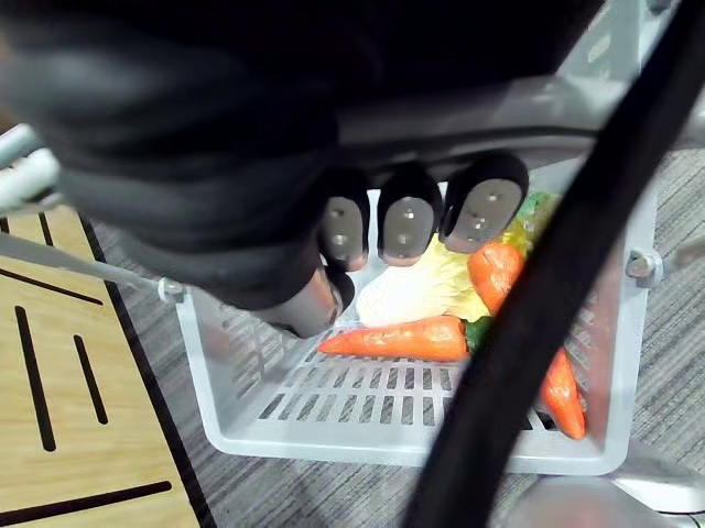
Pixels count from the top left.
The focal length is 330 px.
1. Depth reading at the surface at [386, 105]?
(A) 200 millimeters
(B) 64 millimeters
(C) 113 millimeters
B
2. depth from camera for the surface at [257, 191]
(A) 55 millimeters
(B) 248 millimeters
(C) 117 millimeters
A
3. distance from camera to the surface at [272, 251]?
(A) 67 millimeters
(B) 32 millimeters
(C) 137 millimeters
(D) 282 millimeters
A
4. Estimate how far from the lens the surface at [73, 220] is.
(A) 1976 millimeters
(B) 1051 millimeters
(C) 297 millimeters
(D) 559 millimeters
B
